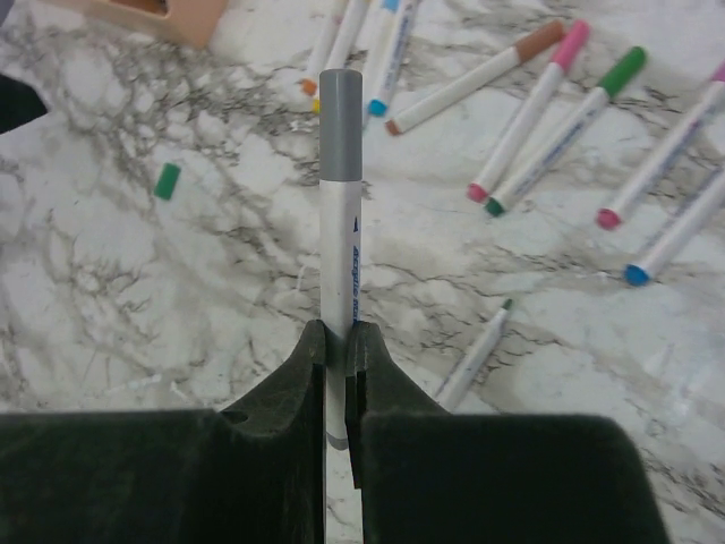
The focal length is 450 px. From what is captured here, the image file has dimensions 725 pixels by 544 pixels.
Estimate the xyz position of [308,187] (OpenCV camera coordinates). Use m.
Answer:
(-0.041, -0.063, 0.328)

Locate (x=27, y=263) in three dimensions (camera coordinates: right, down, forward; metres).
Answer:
(-0.333, -0.011, 0.436)

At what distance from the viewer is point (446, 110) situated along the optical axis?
29.7cm

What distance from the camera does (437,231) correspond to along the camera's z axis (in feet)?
0.938

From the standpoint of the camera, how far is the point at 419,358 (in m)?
0.277

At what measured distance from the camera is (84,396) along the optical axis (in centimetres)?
37.9

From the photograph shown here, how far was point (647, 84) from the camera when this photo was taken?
0.832ft

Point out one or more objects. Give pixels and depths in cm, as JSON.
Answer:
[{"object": "marker", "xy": [338, 255], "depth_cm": 13.4}, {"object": "loose green cap", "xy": [167, 180], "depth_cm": 37.5}]

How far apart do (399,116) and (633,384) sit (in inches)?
8.35

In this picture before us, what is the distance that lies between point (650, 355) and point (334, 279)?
190 millimetres

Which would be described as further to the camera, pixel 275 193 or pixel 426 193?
pixel 275 193

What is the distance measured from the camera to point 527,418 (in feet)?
0.112

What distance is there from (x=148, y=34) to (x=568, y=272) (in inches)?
16.93

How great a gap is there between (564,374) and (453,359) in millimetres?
62

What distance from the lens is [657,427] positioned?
225 millimetres

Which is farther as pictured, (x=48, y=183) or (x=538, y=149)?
(x=48, y=183)

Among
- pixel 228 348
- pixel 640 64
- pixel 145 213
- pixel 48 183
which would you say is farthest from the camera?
pixel 48 183

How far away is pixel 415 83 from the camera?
0.309 metres
